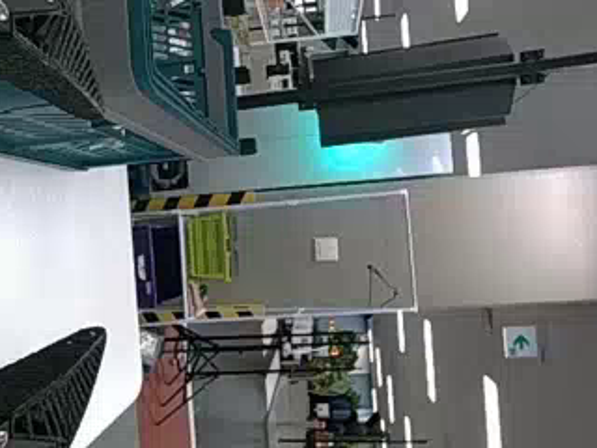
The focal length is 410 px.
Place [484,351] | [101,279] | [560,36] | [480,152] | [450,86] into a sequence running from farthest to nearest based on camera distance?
[480,152] > [484,351] > [560,36] > [450,86] > [101,279]

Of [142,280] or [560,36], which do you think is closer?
[142,280]

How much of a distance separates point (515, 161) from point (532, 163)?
0.679 ft

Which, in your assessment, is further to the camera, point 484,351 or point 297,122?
point 484,351

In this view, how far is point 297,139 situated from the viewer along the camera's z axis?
7.473 feet

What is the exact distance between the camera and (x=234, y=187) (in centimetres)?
229.3

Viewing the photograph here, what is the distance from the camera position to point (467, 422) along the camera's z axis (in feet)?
10.883

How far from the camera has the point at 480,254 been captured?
218.8 cm

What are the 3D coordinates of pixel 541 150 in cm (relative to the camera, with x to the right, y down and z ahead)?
(164.6, -50.2, 287.0)

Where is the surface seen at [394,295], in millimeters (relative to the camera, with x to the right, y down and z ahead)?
(486, 369, 2122)

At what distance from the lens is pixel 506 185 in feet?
7.118

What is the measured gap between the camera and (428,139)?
2243mm

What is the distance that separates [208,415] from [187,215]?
110.39 inches

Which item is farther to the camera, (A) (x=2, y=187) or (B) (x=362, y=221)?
(B) (x=362, y=221)

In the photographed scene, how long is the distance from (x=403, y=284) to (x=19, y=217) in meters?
1.988

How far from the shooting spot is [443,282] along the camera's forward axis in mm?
2206

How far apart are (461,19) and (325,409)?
14.367 ft

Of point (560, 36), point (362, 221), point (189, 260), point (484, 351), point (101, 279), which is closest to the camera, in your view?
point (101, 279)

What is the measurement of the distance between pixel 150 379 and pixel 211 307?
819 mm

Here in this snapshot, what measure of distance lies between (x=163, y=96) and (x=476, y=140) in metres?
3.849

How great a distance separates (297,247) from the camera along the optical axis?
2.243m

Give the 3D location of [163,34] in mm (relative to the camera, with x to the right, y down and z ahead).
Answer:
(-194, -271, 562)

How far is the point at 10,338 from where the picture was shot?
0.433 meters
